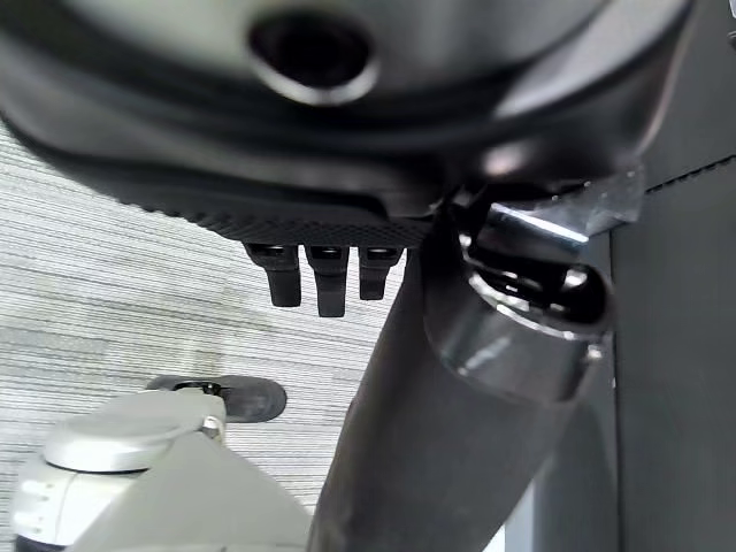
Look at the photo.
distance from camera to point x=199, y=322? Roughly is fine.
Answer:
54cm or so.
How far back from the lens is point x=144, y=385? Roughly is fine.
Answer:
Point x=144, y=385 sits about 50cm away.
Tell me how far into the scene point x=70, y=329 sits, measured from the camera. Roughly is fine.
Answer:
Point x=70, y=329 sits about 47cm away.
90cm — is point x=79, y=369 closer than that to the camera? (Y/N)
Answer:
Y.
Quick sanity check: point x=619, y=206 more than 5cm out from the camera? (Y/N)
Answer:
Y.
